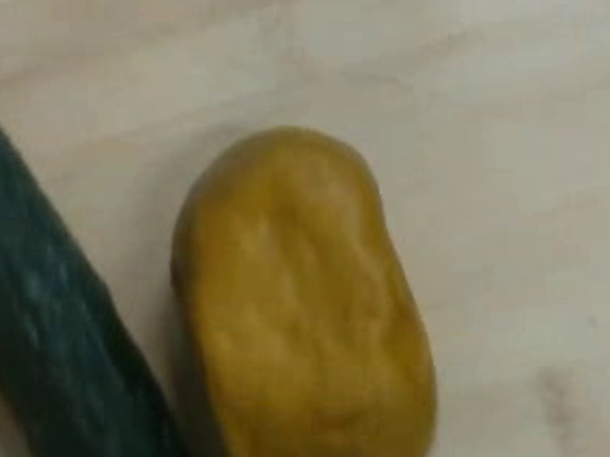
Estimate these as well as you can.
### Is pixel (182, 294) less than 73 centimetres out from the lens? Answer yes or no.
Yes

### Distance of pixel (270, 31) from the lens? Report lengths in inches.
Roughly 14.4 inches from the viewpoint.

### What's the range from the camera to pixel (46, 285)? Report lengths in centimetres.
The camera is 30.5 centimetres from pixel (46, 285).

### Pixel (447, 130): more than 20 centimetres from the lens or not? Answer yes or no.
Yes

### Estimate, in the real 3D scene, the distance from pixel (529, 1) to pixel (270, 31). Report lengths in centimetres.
Best guess: 7.2 centimetres.

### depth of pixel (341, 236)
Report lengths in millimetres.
Somewhere near 293 millimetres.

